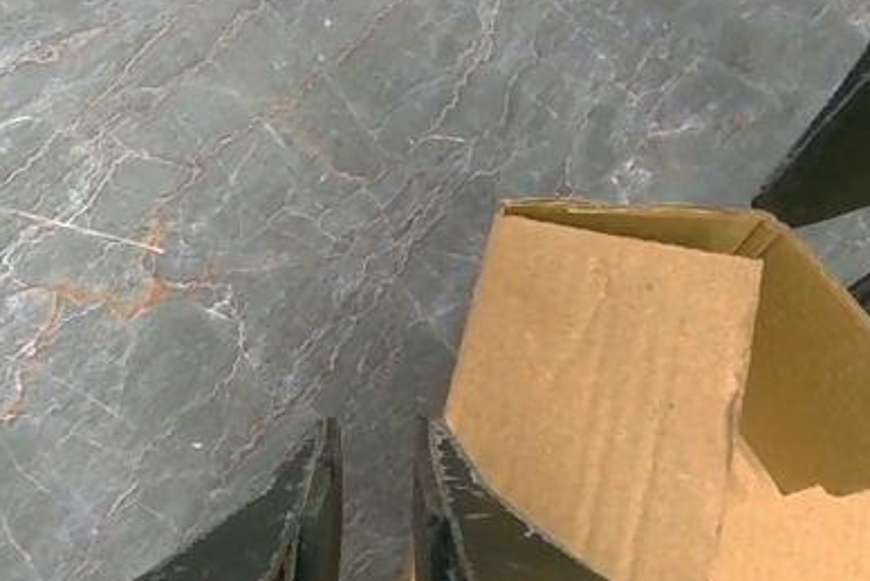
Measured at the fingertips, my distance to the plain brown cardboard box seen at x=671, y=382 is 0.053 m.
